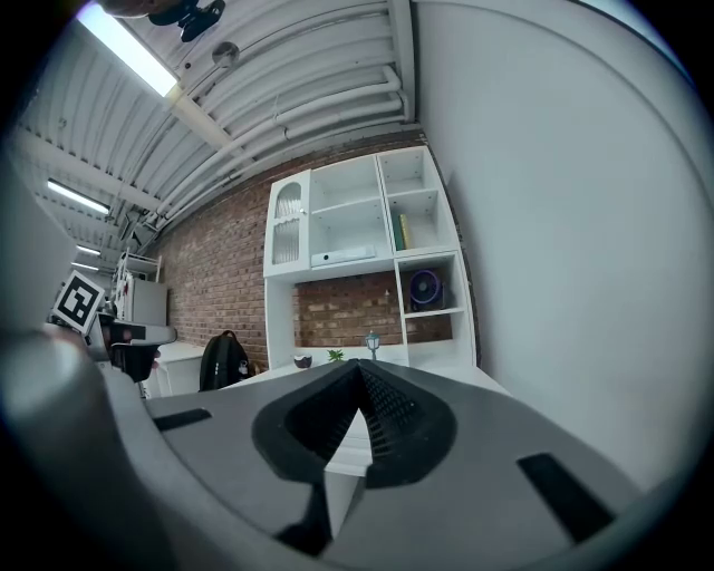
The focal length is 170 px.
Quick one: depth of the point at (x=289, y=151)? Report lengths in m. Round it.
1.45 metres
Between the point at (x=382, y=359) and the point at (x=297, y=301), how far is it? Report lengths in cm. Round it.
71 centimetres
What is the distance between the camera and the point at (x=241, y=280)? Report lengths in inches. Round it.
53 inches
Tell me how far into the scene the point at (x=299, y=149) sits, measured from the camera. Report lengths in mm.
1455 millimetres
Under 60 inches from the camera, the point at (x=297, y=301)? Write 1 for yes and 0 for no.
1
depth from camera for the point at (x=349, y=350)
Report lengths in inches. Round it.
38 inches
